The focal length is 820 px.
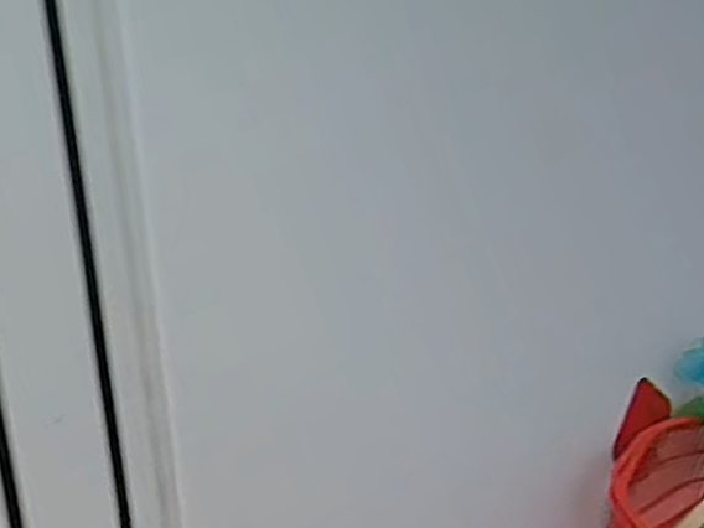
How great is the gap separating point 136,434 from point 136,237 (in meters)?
0.07

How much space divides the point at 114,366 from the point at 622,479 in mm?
317

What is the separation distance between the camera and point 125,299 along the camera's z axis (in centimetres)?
28.1

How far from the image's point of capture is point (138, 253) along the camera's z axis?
0.934 feet

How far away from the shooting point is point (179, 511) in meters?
0.31

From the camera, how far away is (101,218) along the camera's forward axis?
27.1 cm

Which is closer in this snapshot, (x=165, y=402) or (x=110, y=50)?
(x=110, y=50)

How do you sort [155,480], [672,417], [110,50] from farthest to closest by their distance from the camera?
[672,417]
[155,480]
[110,50]

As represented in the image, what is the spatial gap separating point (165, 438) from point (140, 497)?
0.87 inches

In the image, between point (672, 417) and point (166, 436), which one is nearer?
point (166, 436)

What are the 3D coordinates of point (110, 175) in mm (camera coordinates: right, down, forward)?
(-79, -29, 274)

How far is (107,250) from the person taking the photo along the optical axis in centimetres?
27.4

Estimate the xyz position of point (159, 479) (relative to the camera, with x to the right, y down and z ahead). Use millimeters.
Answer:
(-69, 77, 298)

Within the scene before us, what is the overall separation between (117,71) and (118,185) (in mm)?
37

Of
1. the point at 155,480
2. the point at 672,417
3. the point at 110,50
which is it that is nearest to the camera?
the point at 110,50

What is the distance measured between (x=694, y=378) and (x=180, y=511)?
0.37 meters

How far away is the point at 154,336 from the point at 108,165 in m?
0.06

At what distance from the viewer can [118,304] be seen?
279 millimetres

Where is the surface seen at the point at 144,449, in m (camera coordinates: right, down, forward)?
(-0.073, 0.065, 0.292)

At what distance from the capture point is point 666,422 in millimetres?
548

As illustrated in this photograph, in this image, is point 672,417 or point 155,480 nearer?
point 155,480

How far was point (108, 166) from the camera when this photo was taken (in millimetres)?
273

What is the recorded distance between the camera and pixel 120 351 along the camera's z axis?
28.1cm
